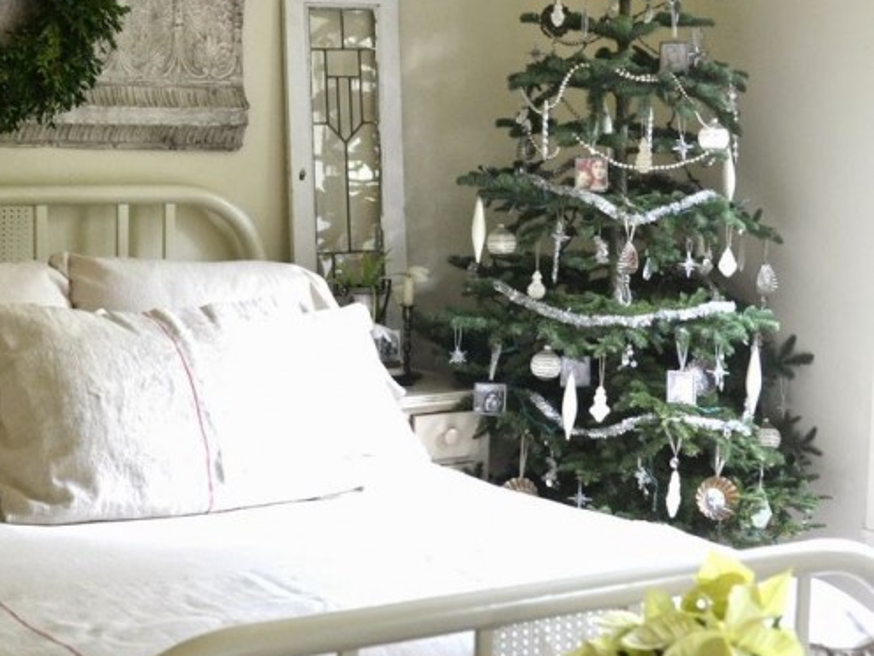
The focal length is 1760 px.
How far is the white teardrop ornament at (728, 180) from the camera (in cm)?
414.5
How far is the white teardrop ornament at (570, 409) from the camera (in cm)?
407.0
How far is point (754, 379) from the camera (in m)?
4.129
